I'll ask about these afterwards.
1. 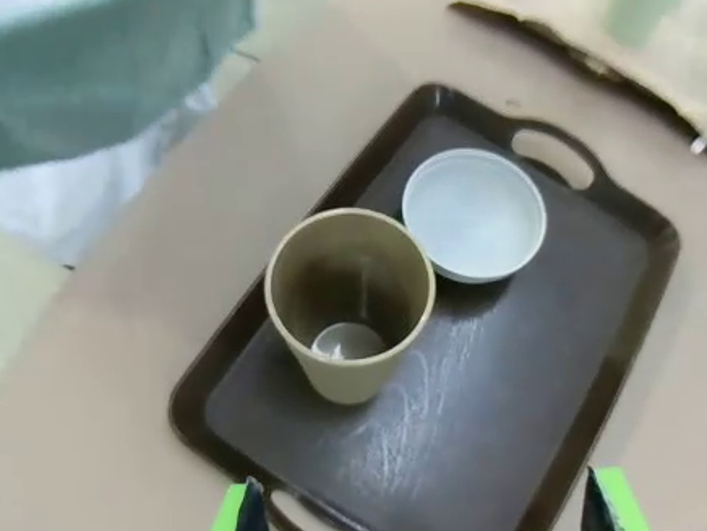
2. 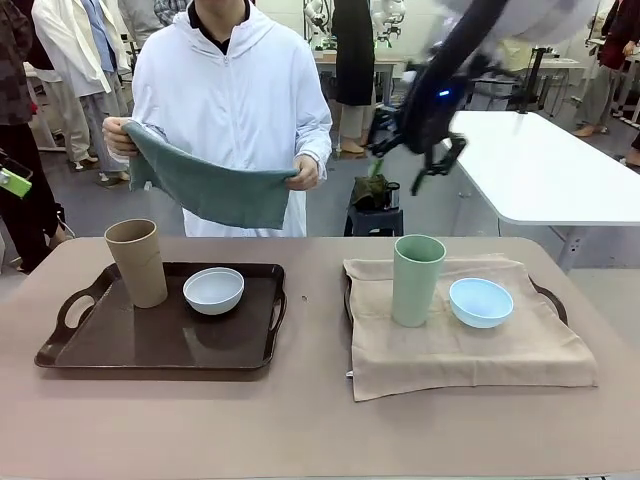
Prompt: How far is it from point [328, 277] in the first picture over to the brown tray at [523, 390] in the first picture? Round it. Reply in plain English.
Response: From point [328, 277] in the first picture to the brown tray at [523, 390] in the first picture it is 0.19 m.

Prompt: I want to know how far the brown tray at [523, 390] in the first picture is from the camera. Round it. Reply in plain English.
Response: The brown tray at [523, 390] in the first picture lies at roughly 0.44 m from the camera.

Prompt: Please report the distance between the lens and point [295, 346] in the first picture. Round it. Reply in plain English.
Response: Along the camera's viewing axis, point [295, 346] in the first picture is 0.29 m out.

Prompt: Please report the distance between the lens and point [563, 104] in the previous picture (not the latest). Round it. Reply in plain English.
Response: Point [563, 104] in the previous picture (not the latest) has a depth from the camera of 0.57 m.

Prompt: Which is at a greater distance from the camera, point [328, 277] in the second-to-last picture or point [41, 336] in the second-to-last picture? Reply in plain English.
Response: Measured from the camera, the farther of point [328, 277] in the second-to-last picture and point [41, 336] in the second-to-last picture is point [41, 336] in the second-to-last picture.

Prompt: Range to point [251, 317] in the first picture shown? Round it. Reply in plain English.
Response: Point [251, 317] in the first picture shown appears at a camera distance of 0.45 m.

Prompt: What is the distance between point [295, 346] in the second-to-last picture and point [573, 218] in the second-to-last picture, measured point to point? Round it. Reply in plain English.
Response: Between point [295, 346] in the second-to-last picture and point [573, 218] in the second-to-last picture, the distance is 0.33 m.

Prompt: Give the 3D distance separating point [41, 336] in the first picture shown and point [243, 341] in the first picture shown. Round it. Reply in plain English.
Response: Point [41, 336] in the first picture shown and point [243, 341] in the first picture shown are 0.18 m apart.

